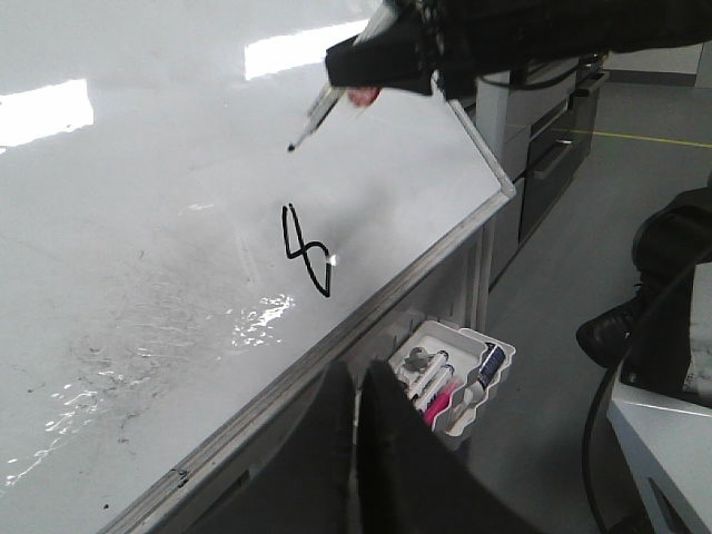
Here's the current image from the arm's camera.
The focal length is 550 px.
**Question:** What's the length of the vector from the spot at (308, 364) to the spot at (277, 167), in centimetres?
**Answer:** 17.1 centimetres

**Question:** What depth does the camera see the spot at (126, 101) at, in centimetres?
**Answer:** 39.8 centimetres

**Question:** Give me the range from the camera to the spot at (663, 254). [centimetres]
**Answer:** 48.3 centimetres

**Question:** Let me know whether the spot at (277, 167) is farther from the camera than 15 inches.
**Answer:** yes

